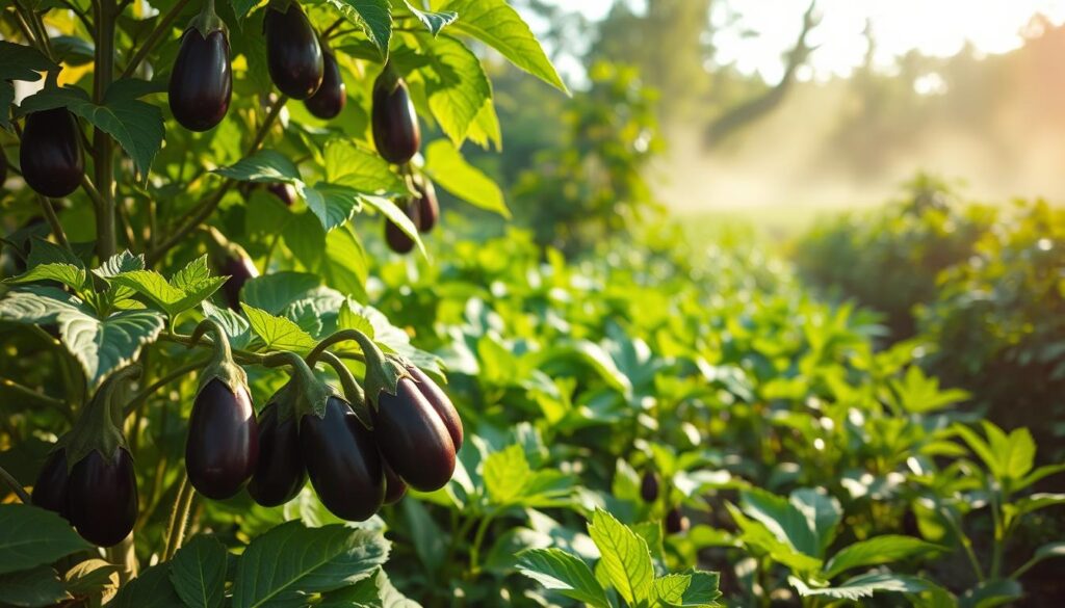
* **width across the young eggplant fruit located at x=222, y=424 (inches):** 2
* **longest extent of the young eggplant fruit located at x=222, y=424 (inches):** 6
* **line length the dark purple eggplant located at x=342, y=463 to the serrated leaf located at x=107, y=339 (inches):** 9
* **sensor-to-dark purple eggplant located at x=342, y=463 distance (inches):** 34
